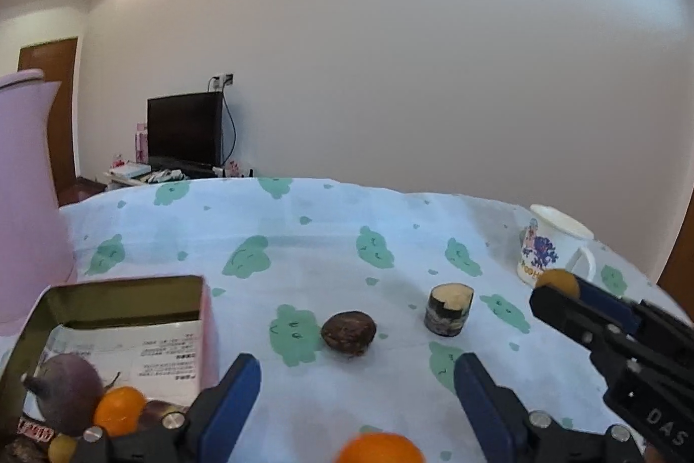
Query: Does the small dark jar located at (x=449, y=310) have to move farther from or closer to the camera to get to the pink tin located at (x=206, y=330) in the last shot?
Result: closer
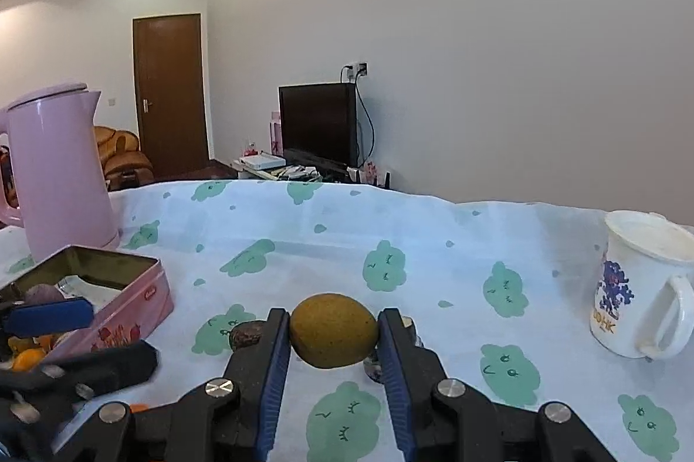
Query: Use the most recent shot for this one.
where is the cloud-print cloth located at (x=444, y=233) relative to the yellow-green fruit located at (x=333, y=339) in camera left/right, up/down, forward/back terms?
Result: right by 115 mm, up by 28 mm, forward by 251 mm
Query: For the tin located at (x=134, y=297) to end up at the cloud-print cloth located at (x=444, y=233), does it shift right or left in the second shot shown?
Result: right
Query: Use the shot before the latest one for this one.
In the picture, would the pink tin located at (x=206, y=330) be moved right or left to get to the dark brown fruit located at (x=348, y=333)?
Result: right
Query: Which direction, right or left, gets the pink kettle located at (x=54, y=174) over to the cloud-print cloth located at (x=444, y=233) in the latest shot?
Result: right
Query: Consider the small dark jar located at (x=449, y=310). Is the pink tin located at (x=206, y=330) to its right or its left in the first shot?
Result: left
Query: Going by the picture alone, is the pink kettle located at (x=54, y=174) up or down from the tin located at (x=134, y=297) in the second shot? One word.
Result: up
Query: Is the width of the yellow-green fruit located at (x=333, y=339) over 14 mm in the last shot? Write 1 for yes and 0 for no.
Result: 1
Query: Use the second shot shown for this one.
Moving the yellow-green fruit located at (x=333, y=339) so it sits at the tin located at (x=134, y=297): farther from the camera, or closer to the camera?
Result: farther
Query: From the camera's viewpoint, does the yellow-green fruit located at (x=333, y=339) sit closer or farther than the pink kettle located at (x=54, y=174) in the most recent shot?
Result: closer
